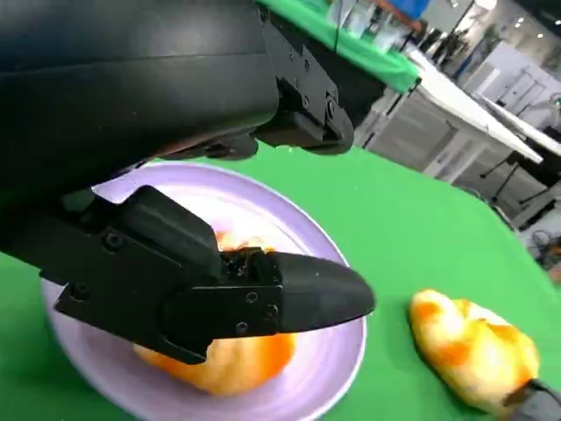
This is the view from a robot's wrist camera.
Prompt: From the surface at column 356, row 115, how far is the surface at column 500, row 134? [centimeters] Number only.
Response: 56.3

Prompt: Estimate the distance that separates the green worktop @ column 395, row 227 and the orange bread roll @ column 219, row 364. [centimeters] Number only.
Response: 30.1

Prompt: camera to the green worktop @ column 395, row 227 distance pls
[centimeters] Number only.
Response: 40.6

Prompt: Can you tell how far the orange bread roll @ column 219, row 364 is from the camera? [centimeters] Number only.
Response: 15.7

Prompt: From where the camera stands, is the surface at column 488, row 227 or the surface at column 356, row 115 closer?
Response: surface at column 488, row 227

Prompt: Depth reading at the surface at column 323, row 44? [centimeters] Number only.
Response: 83.6

Prompt: How much farther off is the surface at column 500, row 134 than the lilac plate @ column 337, row 352? [centimeters] Number only.
Response: 94.7

